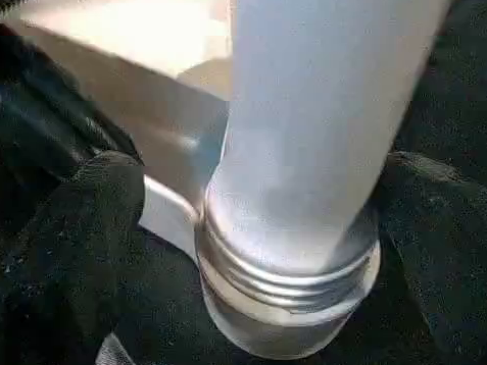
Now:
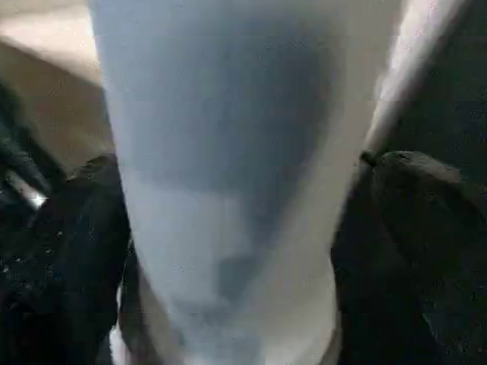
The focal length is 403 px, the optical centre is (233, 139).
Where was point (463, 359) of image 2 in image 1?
on the gripper
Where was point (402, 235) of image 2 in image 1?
on the gripper
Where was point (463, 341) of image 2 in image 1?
on the gripper
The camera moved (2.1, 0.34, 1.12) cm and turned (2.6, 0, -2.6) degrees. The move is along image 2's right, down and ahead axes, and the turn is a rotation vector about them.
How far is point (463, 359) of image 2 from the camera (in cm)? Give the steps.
Match in image 1: it moves with the camera, so can't triangulate
Estimated depth ≈ 6.8 cm
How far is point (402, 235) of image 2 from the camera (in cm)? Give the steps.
Match in image 1: it moves with the camera, so can't triangulate
Estimated depth ≈ 8.4 cm
